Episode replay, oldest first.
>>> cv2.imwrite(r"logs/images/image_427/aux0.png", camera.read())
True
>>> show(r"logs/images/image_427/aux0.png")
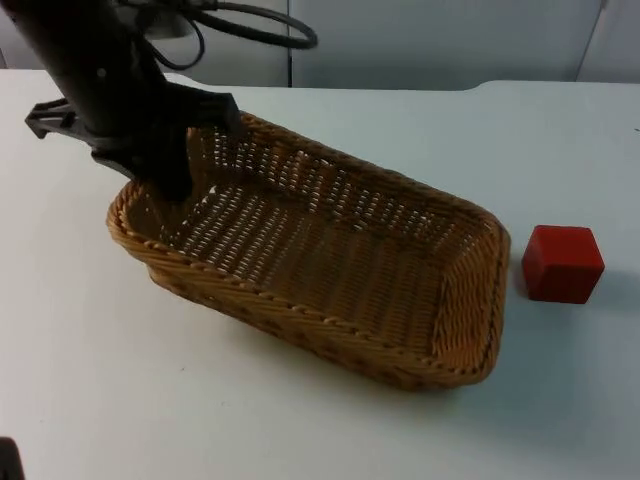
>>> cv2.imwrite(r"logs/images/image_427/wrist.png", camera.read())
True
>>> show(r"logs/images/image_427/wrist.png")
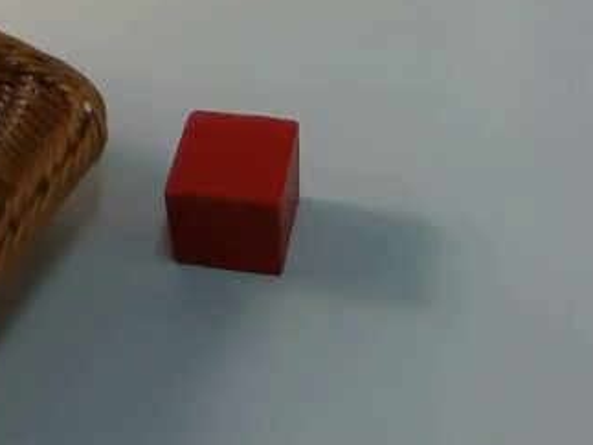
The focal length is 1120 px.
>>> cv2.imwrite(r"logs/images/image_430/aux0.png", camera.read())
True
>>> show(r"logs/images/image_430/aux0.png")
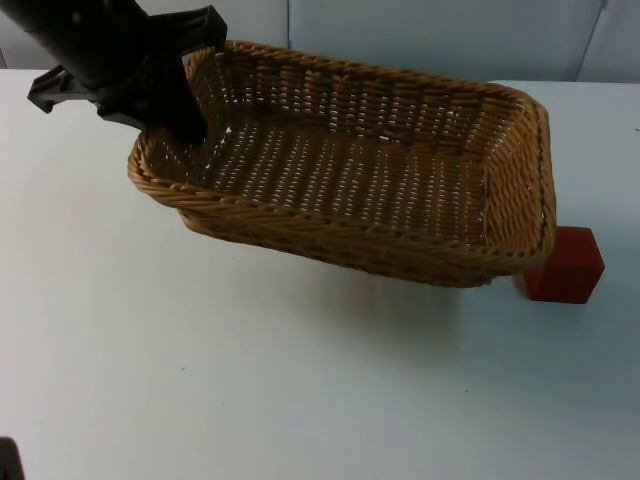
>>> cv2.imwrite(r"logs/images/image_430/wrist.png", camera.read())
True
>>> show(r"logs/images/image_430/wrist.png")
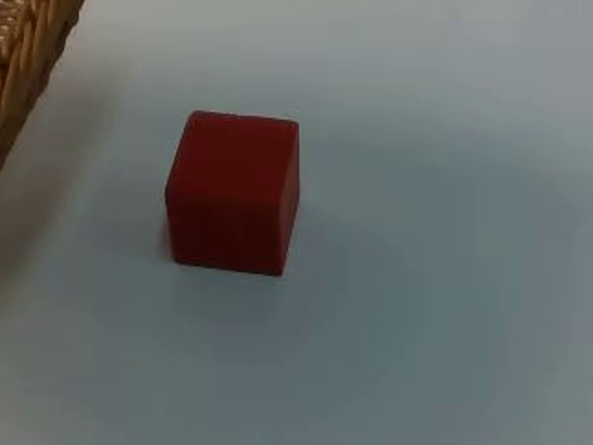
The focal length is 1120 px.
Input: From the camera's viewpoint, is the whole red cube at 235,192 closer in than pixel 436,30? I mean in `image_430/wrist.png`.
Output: Yes
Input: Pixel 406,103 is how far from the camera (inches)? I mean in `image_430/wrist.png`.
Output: 22.3 inches from the camera.
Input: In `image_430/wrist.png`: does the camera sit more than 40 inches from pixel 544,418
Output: No
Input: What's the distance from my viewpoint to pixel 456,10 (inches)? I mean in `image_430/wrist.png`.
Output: Depth: 24.2 inches.
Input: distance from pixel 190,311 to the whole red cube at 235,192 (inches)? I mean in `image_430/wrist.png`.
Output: 2.4 inches
